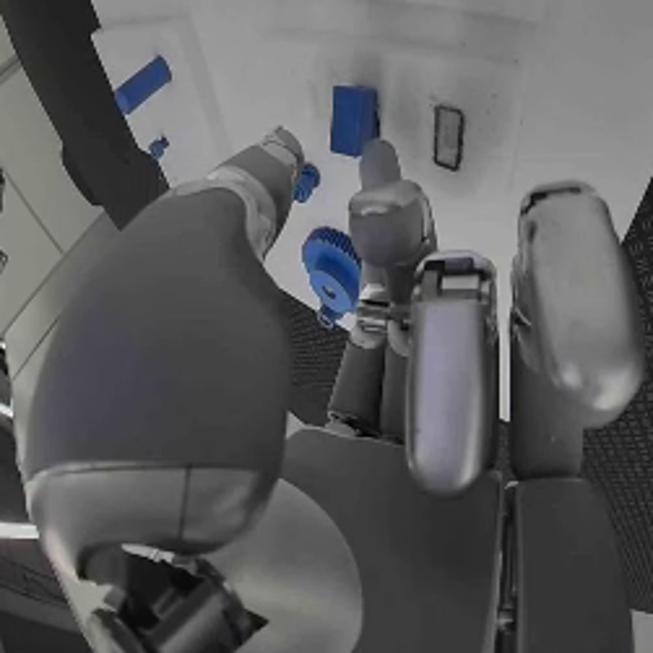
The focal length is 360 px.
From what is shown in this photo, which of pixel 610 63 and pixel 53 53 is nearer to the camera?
pixel 610 63

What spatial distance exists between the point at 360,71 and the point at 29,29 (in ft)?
2.14

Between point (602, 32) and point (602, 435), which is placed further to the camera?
point (602, 435)

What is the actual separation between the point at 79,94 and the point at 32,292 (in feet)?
4.92

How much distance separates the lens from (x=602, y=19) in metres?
0.07

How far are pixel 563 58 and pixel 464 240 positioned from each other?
0.08 metres

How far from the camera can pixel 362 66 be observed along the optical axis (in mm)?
120

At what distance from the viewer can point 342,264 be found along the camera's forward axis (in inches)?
8.55

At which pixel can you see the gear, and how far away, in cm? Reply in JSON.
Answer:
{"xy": [326, 277], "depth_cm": 22.3}

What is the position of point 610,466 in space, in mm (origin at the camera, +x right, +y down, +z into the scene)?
(203, 93, 206)

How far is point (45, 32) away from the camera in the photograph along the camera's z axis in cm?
33.2

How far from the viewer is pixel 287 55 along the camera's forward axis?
0.450 feet

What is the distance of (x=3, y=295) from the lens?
1.25 meters

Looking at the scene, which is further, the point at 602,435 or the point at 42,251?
the point at 42,251

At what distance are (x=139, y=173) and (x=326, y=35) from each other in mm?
385

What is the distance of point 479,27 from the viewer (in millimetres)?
90

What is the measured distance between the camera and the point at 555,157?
0.10 meters

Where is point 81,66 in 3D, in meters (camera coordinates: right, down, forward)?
(-0.308, -0.243, 0.320)
